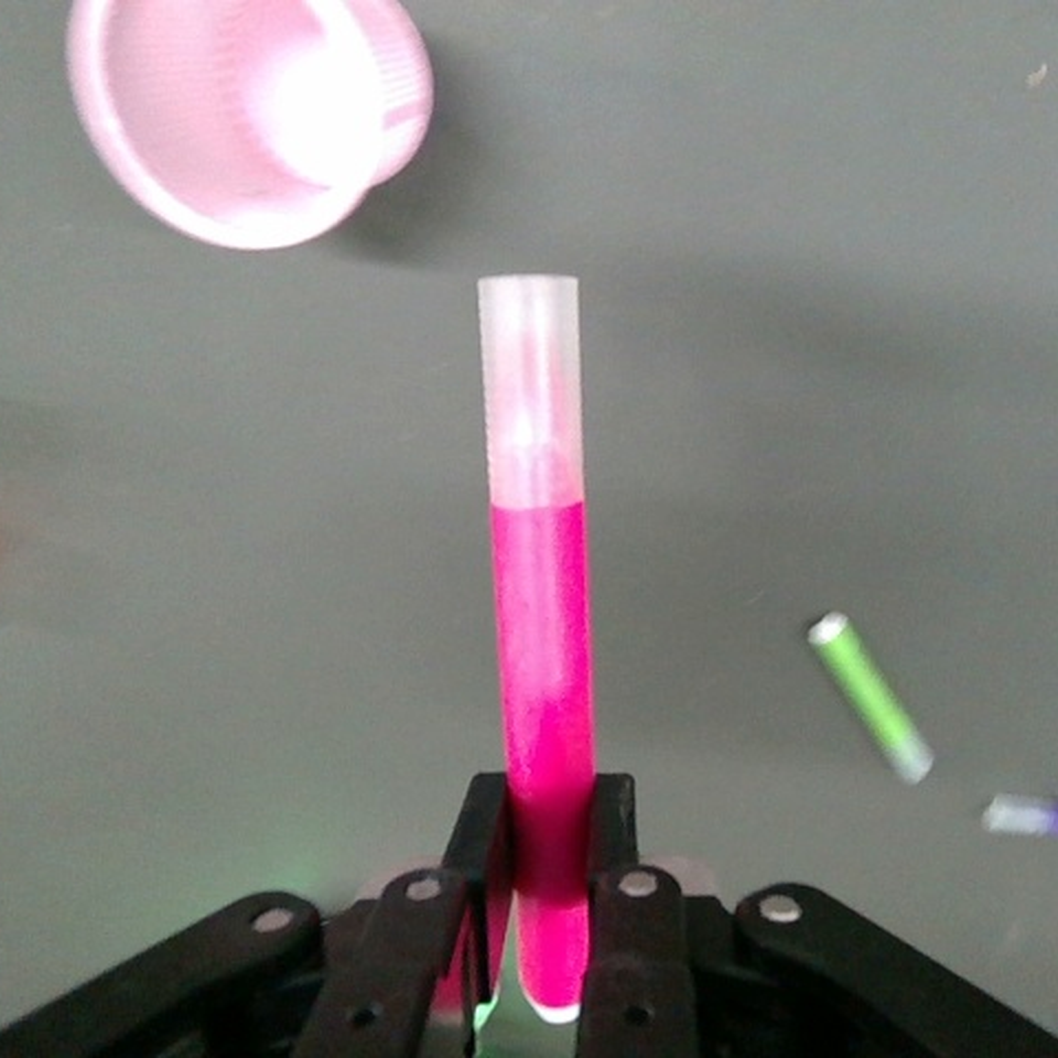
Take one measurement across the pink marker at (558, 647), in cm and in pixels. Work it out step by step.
Real size: about 1.5 cm
Opposite edges: (498, 651), (591, 646)
Size in the image = sqrt((591 - 498)^2 + (651 - 646)^2) = 93 px
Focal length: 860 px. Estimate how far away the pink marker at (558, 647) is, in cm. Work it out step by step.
Depth = focal length * real size / size in the image = 860 * 1.5 / 93 = 13.9 cm
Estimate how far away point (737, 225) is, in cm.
37.2
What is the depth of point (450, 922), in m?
0.111
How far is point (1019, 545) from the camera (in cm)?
45.0
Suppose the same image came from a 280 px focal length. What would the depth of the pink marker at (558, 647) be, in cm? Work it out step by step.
Depth = focal length * real size / size in the image = 280 * 1.5 / 93 = 4.5 cm
